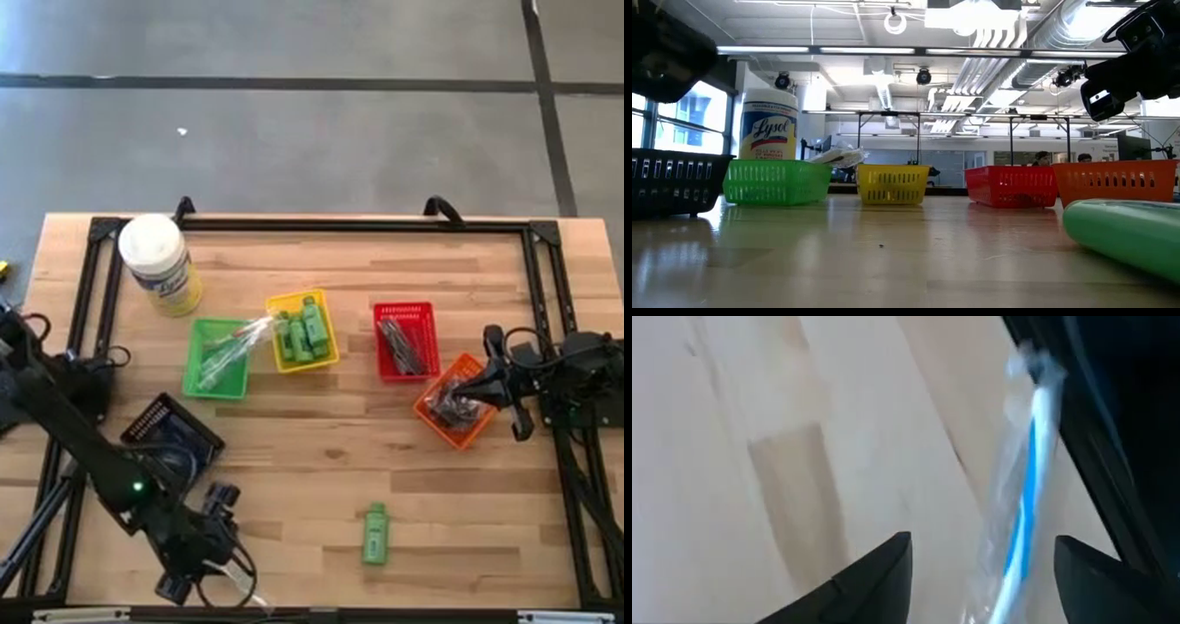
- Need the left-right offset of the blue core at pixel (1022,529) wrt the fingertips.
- Right 0.021 m.
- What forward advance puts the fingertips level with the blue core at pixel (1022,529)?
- 0.049 m.
